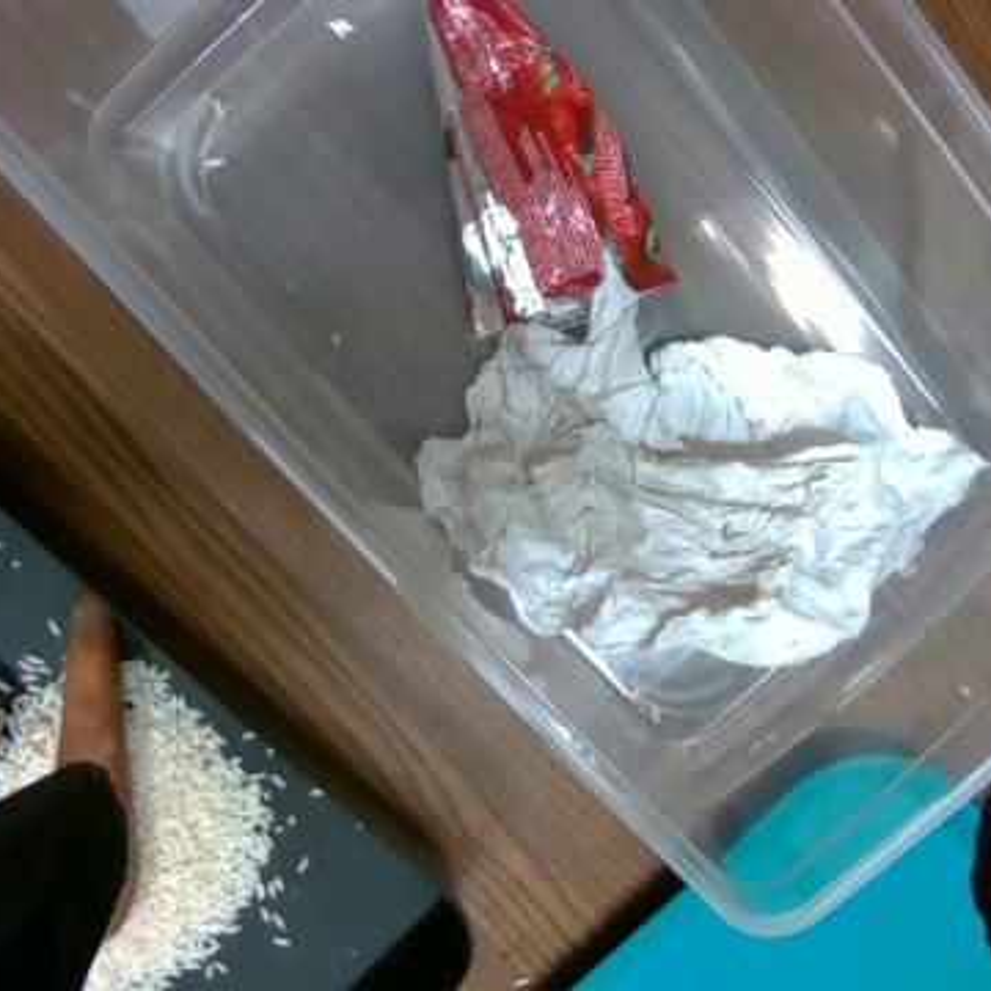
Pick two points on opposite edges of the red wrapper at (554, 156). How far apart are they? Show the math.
Actual span ≈ 5.2 cm
Edges: (453, 172), (619, 146)
Apparent span = √((619 − 453)² + (172 − 146)²) = 168 px
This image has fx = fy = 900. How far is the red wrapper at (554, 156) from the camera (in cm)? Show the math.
Distance = focal length × actual span ÷ apparent span = 900 × 5.2 ÷ 168 = 27.9 cm
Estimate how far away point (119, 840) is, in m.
0.096
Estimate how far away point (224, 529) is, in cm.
31.1
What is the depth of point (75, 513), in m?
0.304
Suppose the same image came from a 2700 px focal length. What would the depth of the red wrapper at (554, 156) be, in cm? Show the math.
Distance = focal length × actual span ÷ apparent span = 2700 × 5.2 ÷ 168 = 83.6 cm
